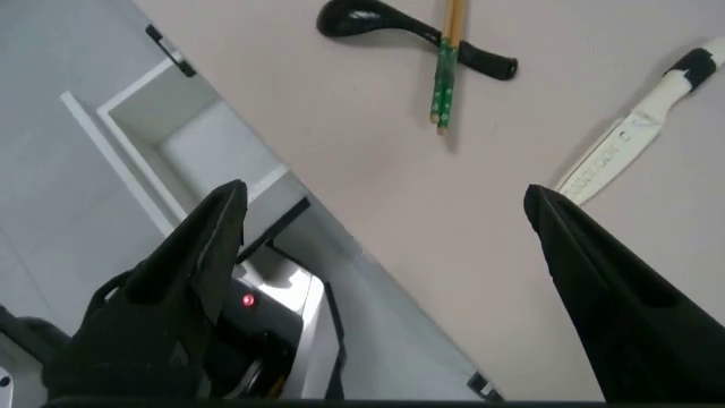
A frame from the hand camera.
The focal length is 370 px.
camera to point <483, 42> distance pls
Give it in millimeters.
Approx. 318 mm
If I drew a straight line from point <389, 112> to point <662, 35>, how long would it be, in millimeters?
Approx. 262 mm
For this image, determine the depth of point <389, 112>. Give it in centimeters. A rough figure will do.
Approx. 29 cm
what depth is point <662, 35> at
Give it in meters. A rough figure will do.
Approx. 0.33 m
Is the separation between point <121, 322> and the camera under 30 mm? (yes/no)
No
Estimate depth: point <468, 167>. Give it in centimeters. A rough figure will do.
Approx. 28 cm
